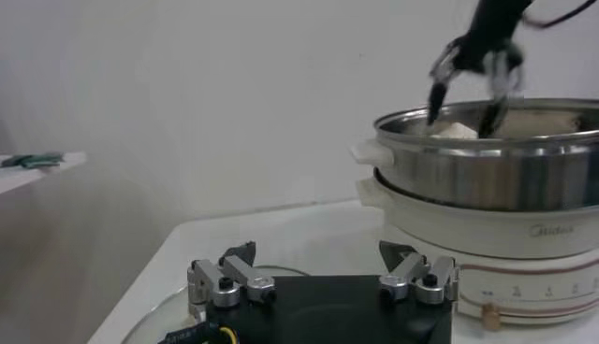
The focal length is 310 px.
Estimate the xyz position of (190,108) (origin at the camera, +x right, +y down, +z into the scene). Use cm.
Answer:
(-24.4, -14.4, 66.7)

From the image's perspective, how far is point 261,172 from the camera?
2.360ft

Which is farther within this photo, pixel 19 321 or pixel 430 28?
pixel 19 321

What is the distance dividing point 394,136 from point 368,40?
36.9 cm

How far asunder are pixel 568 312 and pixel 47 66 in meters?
0.936

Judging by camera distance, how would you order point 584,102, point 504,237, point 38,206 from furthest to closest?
point 38,206 > point 584,102 > point 504,237

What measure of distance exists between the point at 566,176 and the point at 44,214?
0.962 meters

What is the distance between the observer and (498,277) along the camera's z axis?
0.325m

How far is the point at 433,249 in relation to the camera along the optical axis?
0.360 m

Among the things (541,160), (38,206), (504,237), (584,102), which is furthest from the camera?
(38,206)

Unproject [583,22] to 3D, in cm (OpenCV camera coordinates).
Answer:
(59.8, -32.3, 65.0)

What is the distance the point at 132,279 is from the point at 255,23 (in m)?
0.689

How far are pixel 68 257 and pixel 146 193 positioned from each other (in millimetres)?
271

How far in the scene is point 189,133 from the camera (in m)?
0.683

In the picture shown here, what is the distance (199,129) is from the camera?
0.682 m

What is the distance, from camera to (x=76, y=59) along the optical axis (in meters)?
0.623

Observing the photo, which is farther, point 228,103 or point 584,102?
point 228,103

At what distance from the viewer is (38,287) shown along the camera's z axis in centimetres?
77.7

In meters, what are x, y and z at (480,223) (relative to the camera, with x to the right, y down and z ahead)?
(0.184, 0.050, 0.315)

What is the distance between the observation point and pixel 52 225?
72.9 centimetres

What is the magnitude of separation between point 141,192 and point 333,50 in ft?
1.770

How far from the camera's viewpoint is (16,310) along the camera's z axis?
2.599ft

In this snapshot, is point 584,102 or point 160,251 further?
point 160,251
